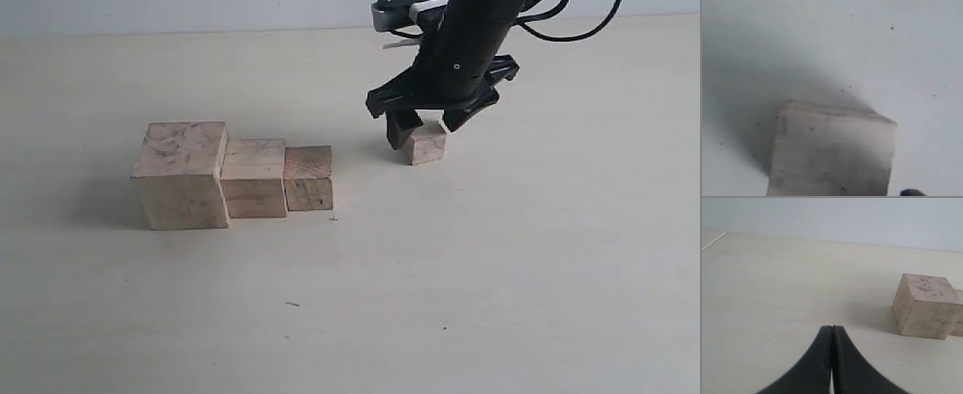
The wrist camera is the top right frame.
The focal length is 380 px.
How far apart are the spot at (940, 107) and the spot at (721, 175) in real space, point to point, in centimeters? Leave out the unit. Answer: 10.2
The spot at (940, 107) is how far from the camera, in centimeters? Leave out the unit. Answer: 16.9
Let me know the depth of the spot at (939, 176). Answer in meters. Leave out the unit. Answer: 0.171
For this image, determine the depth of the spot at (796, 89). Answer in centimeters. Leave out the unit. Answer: 16.6
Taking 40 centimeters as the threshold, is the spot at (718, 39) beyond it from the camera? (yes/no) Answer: No.
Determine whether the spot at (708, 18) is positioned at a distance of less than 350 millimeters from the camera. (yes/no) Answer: Yes.
